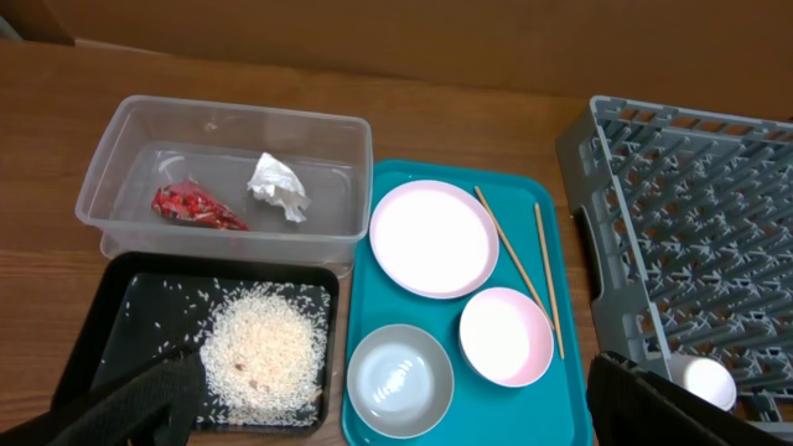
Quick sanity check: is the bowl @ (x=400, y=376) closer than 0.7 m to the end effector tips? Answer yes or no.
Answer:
yes
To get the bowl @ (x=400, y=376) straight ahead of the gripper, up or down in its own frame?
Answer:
down
